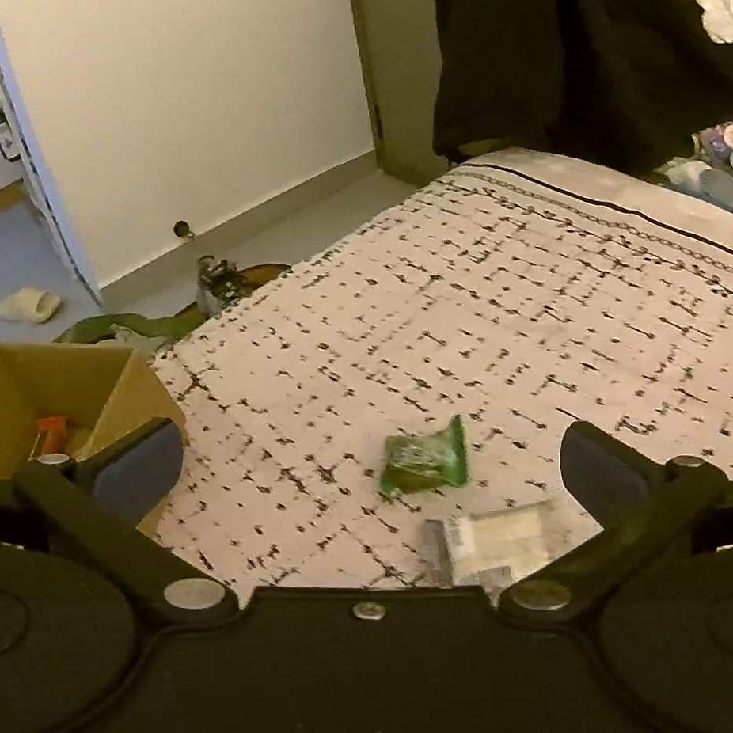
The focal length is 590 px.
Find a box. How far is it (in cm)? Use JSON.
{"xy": [53, 385], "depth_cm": 40.5}
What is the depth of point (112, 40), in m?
1.162
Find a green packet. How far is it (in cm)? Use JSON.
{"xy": [425, 457], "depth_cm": 34.5}
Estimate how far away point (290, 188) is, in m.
1.624
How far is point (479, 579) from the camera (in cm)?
27.4
